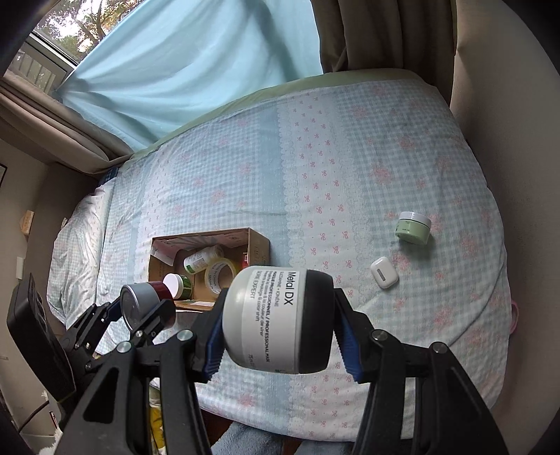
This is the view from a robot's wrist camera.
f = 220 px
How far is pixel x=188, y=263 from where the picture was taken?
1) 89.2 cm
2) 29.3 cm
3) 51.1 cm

3) 51.1 cm

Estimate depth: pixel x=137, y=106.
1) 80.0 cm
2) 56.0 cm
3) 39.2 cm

1) 80.0 cm

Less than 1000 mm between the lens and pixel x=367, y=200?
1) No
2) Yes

2) Yes

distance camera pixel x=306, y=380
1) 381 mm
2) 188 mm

1) 381 mm

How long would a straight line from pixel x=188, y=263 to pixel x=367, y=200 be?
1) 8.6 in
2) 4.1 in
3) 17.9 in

3) 17.9 in

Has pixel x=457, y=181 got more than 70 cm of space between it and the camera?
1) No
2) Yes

1) No

